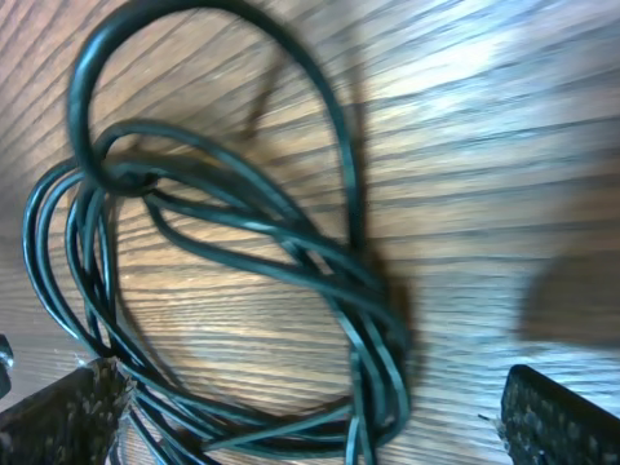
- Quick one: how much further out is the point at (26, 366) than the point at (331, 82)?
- ~7.2 inches.
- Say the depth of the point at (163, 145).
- ~5.7 inches.
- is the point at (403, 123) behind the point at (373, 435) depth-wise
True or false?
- False.
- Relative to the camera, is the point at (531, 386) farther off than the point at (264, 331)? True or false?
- False.
